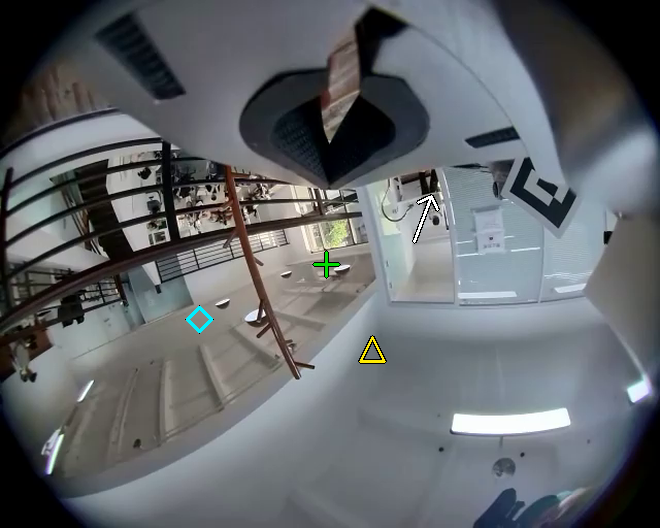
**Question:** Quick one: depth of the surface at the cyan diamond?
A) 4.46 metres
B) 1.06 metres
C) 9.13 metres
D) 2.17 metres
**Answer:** A)

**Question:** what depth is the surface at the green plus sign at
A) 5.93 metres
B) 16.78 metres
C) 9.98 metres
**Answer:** A)

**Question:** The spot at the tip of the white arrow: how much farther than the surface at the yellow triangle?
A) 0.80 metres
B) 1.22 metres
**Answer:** B)

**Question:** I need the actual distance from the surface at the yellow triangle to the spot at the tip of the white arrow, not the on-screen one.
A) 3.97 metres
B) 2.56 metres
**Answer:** A)

